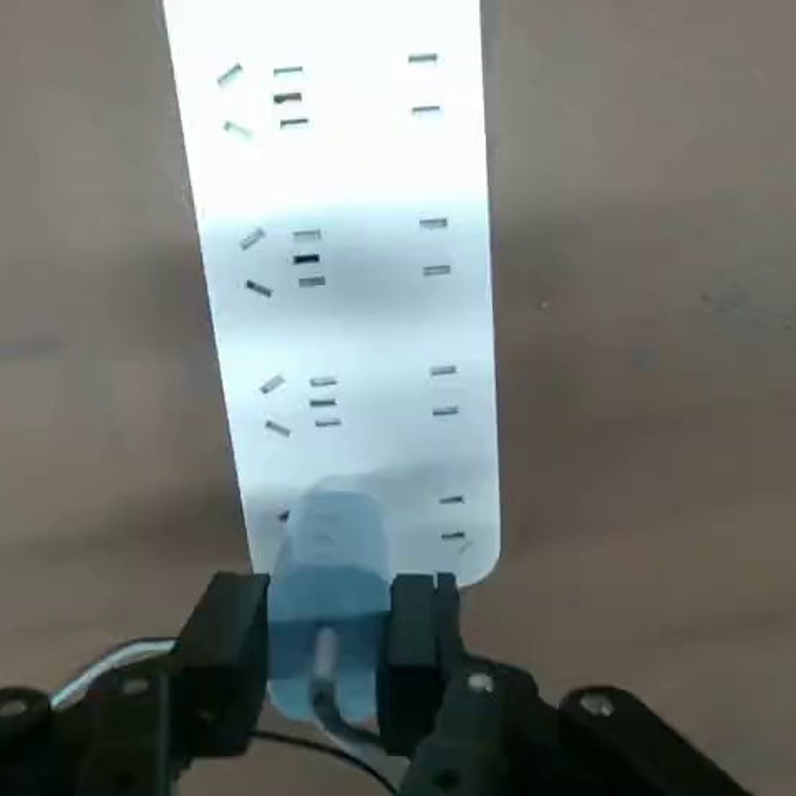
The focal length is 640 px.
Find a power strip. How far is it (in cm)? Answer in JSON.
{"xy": [335, 115], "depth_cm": 17.0}
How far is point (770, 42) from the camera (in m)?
0.187
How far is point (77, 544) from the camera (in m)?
0.226
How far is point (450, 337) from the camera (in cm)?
18.6
